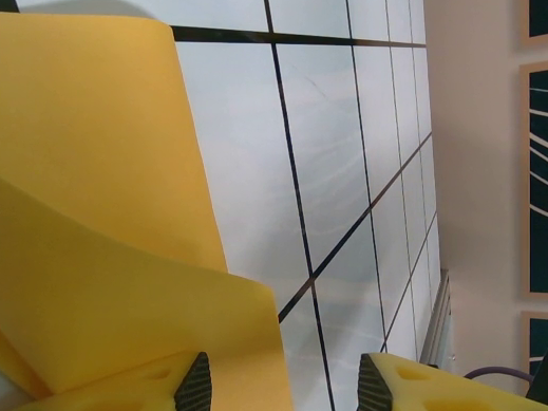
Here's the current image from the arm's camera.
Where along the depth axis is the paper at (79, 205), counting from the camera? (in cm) I'd say 8 cm.
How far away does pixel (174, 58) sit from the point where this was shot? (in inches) Roughly 4 in.
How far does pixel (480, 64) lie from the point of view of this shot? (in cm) Estimated at 53 cm.
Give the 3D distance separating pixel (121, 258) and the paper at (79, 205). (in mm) My estimate is 13 mm.
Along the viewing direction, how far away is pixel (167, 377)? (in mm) Depth: 76 mm.
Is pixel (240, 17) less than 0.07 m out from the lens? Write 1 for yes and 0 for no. 0
